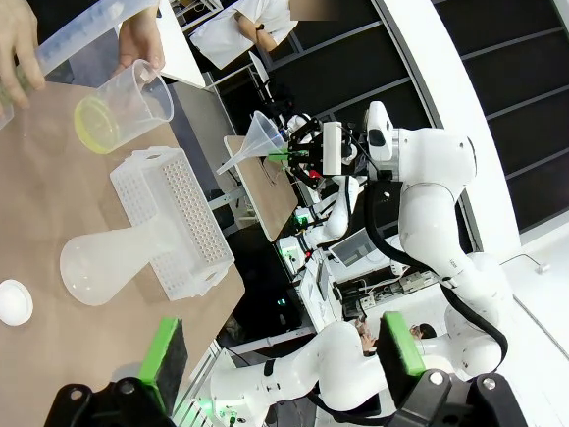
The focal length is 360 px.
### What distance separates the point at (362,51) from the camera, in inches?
I'd estimate 162.0 inches.

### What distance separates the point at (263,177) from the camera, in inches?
I'd estimate 84.3 inches.

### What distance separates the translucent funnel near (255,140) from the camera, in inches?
I'd estimate 25.6 inches.

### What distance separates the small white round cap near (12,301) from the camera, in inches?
I'd estimate 12.3 inches.

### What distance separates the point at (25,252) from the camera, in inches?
I'd estimate 14.3 inches.

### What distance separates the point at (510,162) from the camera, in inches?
I'd estimate 160.6 inches.

